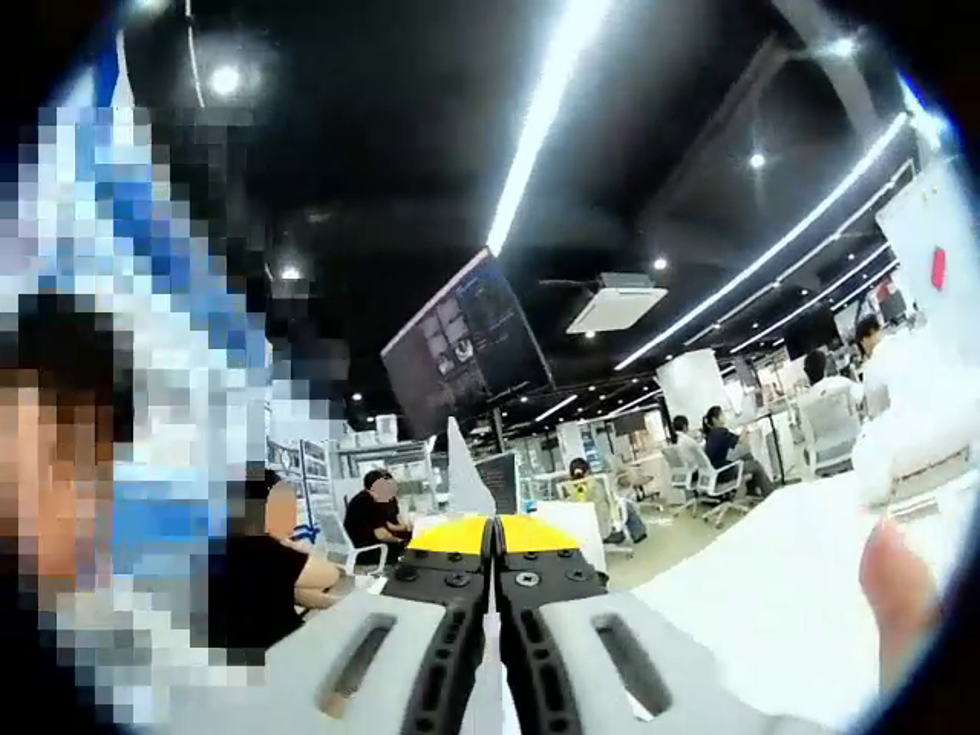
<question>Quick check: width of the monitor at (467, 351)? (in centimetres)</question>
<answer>~34.0 centimetres</answer>
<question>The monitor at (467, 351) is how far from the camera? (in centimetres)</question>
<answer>~82.4 centimetres</answer>
